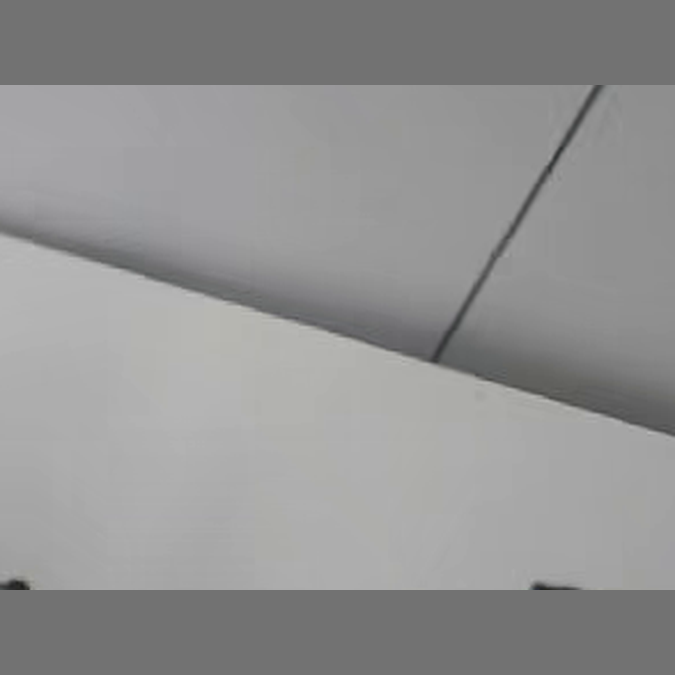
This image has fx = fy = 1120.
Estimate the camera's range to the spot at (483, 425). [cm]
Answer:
29.8 cm
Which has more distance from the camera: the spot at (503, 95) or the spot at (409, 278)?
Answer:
The spot at (409, 278)
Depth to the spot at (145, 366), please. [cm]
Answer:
28.3 cm
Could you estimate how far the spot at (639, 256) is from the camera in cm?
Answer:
31.9 cm
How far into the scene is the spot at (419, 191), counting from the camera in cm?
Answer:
30.8 cm
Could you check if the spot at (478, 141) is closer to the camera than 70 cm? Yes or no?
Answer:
Yes
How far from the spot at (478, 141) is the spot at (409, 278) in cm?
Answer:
5.3 cm
